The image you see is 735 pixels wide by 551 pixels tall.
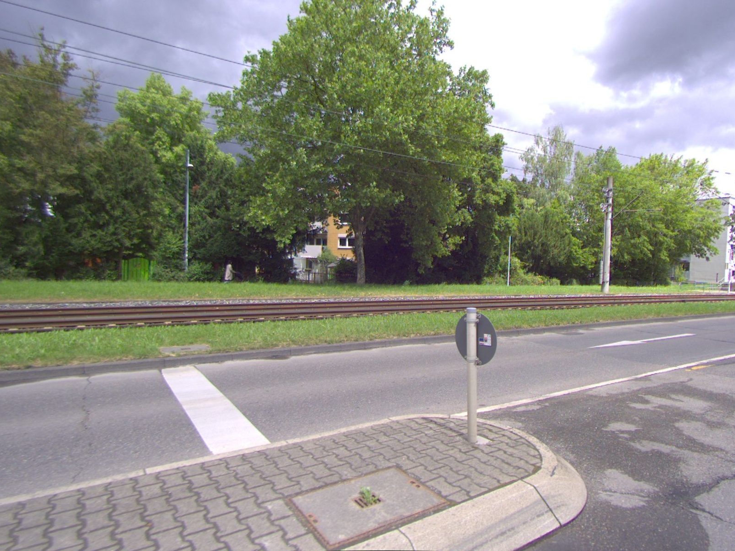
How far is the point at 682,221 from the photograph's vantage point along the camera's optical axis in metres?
55.8

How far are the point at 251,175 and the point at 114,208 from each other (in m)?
7.60

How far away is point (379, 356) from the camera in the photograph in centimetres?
763

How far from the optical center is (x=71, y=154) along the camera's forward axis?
81.2 ft

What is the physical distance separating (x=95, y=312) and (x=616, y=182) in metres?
52.6

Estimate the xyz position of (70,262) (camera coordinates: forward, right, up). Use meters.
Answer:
(26.02, -16.65, 0.69)

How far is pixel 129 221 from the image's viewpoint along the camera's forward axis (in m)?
26.7

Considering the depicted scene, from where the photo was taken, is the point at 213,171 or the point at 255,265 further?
the point at 255,265

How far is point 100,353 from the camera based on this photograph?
22.0 ft

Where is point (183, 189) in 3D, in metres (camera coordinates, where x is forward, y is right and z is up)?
(30.15, -11.98, 5.42)

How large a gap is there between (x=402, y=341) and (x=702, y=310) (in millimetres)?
14668

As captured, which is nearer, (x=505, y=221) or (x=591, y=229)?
(x=505, y=221)

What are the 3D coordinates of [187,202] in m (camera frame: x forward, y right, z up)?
(30.14, -11.79, 4.61)

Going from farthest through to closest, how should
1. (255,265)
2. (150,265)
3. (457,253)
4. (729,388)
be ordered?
1. (457,253)
2. (255,265)
3. (150,265)
4. (729,388)

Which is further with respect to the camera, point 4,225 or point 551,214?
point 551,214

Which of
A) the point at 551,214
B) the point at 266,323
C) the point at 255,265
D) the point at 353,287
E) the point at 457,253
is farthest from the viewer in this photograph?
the point at 551,214

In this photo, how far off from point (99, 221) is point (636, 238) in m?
54.2

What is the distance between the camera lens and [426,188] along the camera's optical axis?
2790cm

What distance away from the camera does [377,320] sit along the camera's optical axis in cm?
1019

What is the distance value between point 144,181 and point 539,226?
37.7 m

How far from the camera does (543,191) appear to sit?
179 ft

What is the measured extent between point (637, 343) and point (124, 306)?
15136 millimetres

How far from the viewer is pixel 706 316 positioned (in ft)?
50.4
